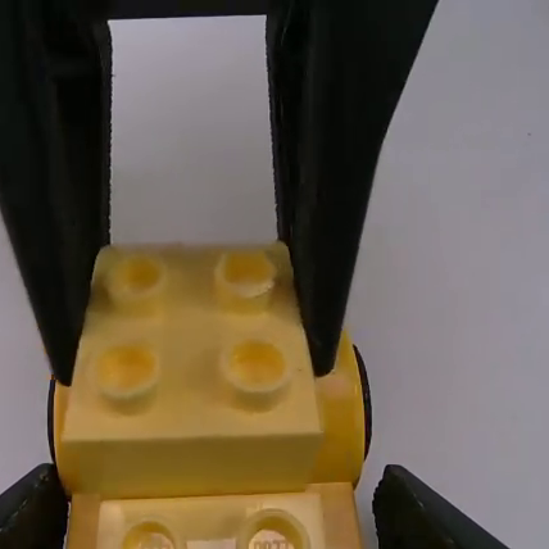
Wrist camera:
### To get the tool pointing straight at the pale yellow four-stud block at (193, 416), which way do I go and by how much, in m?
left 0.003 / up 0.029

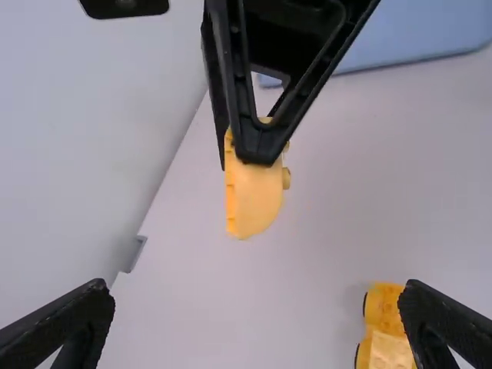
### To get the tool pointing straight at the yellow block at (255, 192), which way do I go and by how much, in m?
right 0.001 / up 0.022

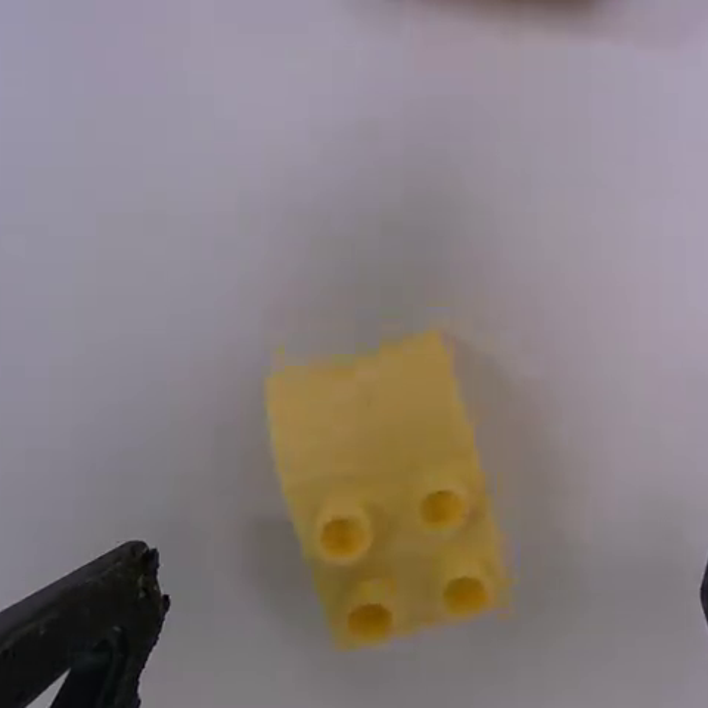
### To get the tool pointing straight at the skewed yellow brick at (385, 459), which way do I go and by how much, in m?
left 0.007 / up 0.022

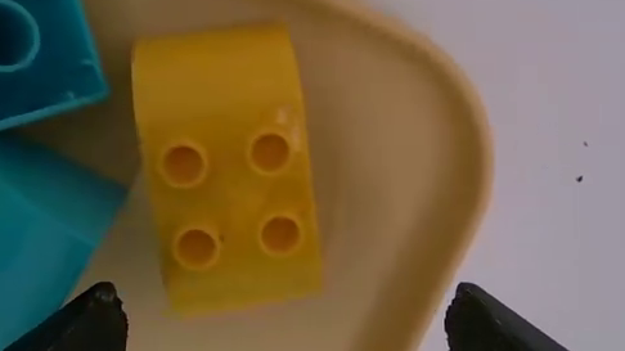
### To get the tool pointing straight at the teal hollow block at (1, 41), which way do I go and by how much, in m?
left 0.053 / up 0.046

